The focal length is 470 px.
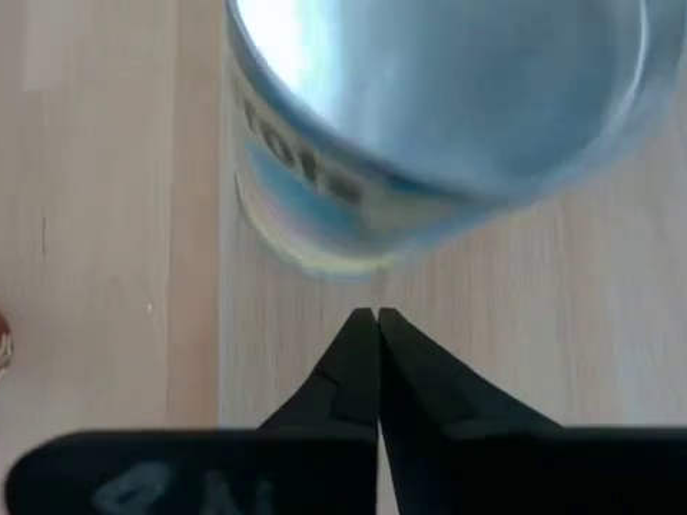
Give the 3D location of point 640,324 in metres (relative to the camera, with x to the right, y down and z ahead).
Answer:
(0.105, 0.024, 0.167)

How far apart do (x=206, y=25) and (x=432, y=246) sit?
0.253 m

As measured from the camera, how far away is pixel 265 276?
0.145 metres

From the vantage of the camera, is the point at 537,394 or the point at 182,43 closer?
the point at 537,394

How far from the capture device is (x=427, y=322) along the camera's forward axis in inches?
6.01

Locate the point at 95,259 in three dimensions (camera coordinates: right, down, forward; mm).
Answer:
(-151, 1, 274)

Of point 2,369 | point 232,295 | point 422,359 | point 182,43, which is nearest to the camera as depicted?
point 422,359

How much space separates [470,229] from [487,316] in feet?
0.099

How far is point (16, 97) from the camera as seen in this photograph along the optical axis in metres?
0.279

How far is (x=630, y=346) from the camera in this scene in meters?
0.165

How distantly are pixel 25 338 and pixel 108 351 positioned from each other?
48mm

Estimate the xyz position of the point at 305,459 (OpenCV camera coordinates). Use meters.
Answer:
(-0.003, 0.015, 0.033)

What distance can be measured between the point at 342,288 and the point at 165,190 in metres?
0.187

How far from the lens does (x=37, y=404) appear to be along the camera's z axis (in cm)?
25.5

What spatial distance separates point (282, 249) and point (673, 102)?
6.56 inches

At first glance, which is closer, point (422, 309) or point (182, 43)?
point (422, 309)

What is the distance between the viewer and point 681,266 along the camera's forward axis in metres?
0.175

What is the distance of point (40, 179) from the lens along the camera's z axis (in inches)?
10.82

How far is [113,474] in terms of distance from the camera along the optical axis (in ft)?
0.109

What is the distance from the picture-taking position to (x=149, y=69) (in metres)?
0.299

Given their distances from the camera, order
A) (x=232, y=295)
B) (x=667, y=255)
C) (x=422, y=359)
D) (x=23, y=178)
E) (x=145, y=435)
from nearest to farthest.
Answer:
(x=145, y=435), (x=422, y=359), (x=232, y=295), (x=667, y=255), (x=23, y=178)

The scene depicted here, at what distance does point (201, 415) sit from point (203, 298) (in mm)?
70
